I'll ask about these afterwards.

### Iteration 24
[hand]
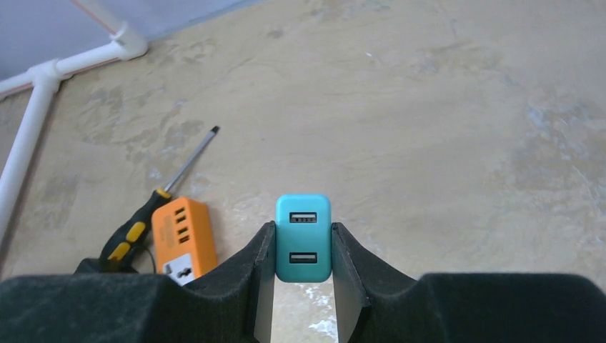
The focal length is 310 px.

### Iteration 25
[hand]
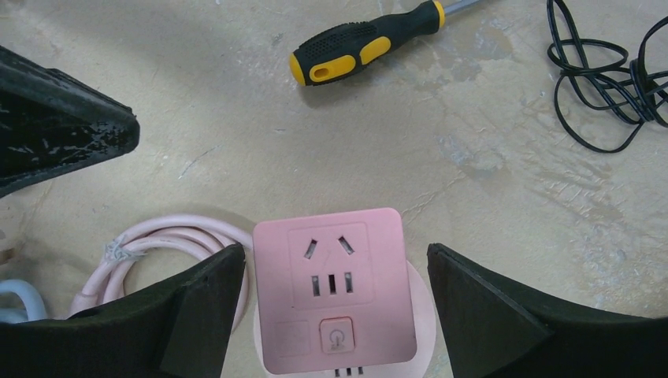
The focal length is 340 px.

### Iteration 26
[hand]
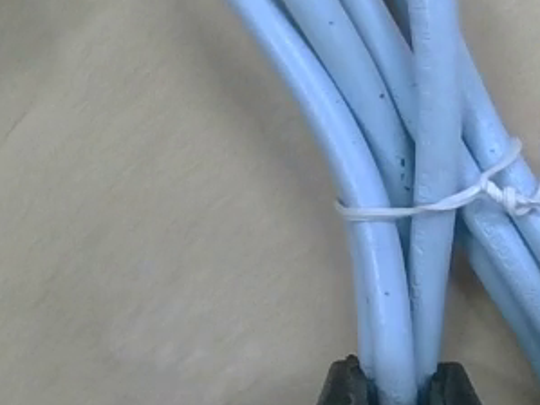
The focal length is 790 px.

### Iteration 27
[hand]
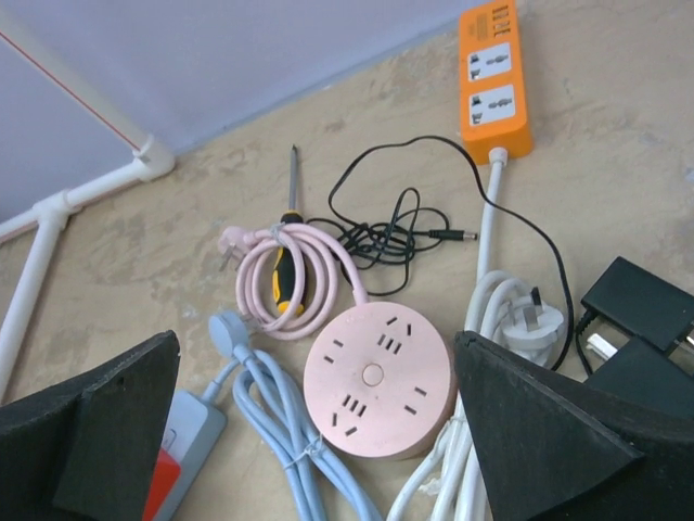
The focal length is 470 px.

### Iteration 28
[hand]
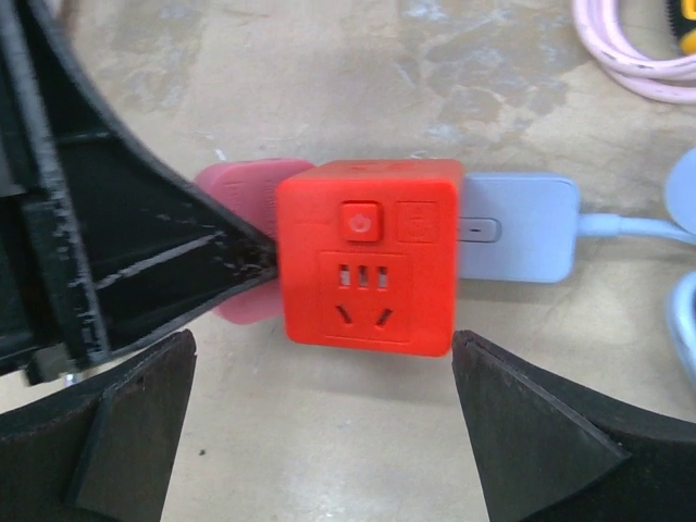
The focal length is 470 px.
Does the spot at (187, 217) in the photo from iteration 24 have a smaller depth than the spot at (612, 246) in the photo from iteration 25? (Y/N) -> N
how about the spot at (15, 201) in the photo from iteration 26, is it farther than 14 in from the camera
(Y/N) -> N
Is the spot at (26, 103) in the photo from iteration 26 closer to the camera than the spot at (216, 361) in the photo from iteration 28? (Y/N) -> Y
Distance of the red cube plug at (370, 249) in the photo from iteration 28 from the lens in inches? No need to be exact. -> 6
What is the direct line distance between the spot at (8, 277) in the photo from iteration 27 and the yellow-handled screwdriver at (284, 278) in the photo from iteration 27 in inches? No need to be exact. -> 20
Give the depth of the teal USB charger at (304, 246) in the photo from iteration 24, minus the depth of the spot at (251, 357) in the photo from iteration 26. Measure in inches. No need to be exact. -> -1
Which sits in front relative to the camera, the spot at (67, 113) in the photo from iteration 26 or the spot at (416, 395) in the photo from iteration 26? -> spot at (416, 395) in the photo from iteration 26
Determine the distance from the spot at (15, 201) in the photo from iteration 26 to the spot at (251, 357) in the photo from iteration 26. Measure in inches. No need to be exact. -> 2
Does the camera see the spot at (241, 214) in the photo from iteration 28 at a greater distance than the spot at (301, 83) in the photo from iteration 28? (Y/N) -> N
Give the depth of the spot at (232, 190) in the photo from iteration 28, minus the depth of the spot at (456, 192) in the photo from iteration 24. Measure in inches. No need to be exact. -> -3
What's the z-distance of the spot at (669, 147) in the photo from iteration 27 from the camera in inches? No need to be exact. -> 13
